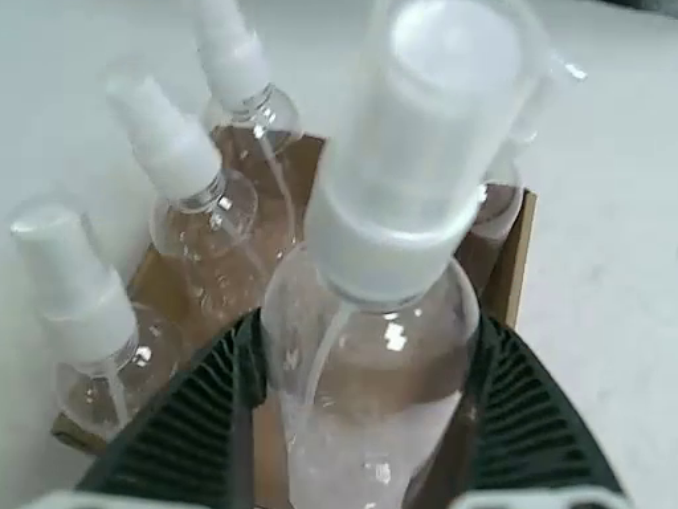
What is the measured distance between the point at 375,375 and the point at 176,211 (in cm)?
11.7

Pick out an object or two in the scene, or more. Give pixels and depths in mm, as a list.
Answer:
- capped bottle (380, 282): 101 mm

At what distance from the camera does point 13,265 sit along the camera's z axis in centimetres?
31.5

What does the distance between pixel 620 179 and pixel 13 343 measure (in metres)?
0.323

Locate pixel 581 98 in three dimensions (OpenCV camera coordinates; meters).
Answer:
(0.148, -0.095, 0.355)

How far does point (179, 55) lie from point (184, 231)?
210 mm

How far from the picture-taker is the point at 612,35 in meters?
0.380

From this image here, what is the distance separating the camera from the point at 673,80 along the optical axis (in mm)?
359

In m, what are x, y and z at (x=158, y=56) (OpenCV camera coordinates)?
(-0.115, -0.126, 0.387)

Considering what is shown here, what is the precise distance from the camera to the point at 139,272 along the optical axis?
0.248 m

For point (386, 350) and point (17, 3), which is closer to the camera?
point (386, 350)

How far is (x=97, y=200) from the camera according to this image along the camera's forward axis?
0.332m

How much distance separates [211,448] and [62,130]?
31.7 centimetres

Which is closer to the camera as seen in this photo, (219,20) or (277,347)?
(277,347)

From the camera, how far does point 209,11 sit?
0.648ft

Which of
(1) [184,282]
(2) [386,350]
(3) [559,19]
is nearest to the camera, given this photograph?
(2) [386,350]

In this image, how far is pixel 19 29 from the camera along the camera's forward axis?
406 mm

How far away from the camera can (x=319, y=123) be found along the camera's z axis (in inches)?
13.88
